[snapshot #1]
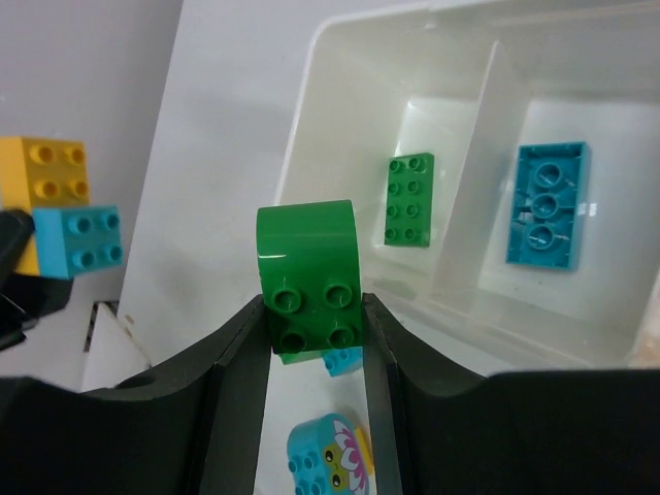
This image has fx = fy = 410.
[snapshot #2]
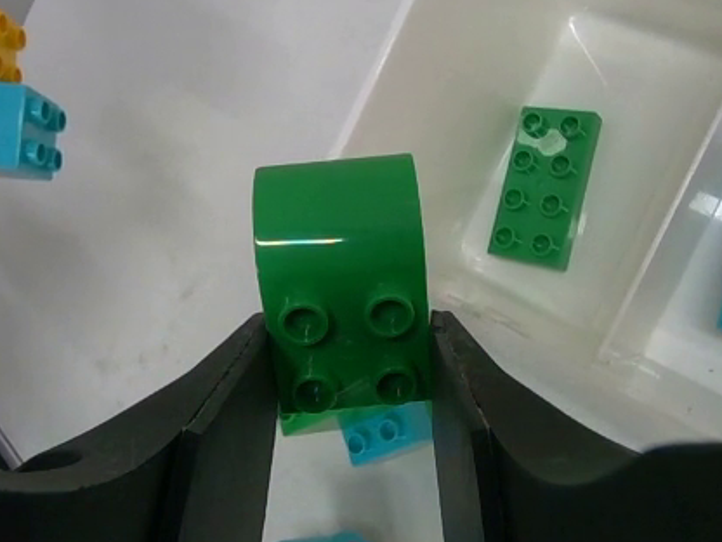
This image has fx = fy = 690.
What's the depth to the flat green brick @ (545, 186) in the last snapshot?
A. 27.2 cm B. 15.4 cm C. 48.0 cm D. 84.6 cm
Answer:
A. 27.2 cm
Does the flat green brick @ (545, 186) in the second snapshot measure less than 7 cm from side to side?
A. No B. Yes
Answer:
B. Yes
